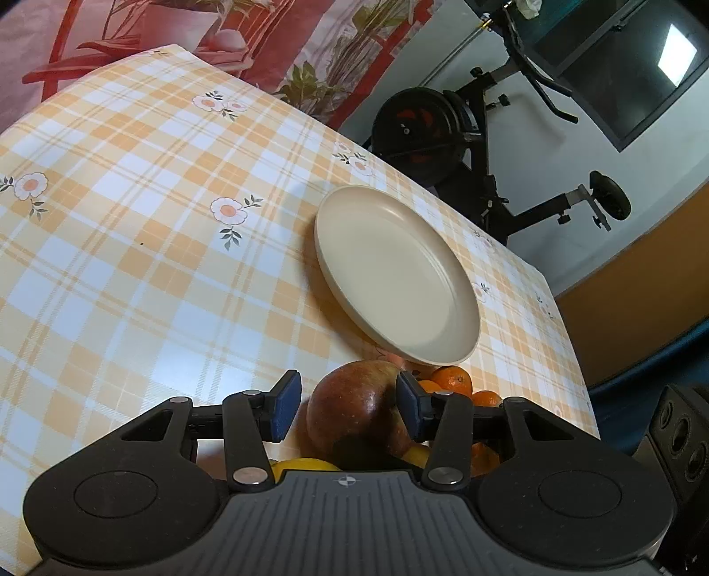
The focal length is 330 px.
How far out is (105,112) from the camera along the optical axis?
21.4 cm

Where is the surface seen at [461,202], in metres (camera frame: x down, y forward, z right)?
(-0.404, 1.270, 0.468)

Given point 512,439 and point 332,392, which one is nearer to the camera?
point 512,439

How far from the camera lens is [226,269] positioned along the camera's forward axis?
21.7 centimetres

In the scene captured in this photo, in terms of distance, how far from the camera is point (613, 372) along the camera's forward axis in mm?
753

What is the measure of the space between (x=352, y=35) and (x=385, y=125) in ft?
2.551

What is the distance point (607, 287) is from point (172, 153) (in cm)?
103.2

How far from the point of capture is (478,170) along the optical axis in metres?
1.182

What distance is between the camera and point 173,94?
0.283 metres

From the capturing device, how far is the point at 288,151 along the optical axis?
0.339 m

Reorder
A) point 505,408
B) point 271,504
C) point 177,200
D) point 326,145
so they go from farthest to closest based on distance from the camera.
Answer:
point 326,145
point 177,200
point 505,408
point 271,504

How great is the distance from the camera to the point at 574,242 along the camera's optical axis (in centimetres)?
122.1

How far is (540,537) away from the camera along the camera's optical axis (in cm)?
3.8

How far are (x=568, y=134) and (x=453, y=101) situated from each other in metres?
0.556

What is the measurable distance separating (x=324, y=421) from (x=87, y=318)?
0.142m

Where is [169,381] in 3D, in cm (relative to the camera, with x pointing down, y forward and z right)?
(4.4, 15.7, -9.6)

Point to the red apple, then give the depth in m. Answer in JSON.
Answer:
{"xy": [355, 410], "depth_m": 0.143}

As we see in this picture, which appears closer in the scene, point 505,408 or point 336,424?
point 505,408
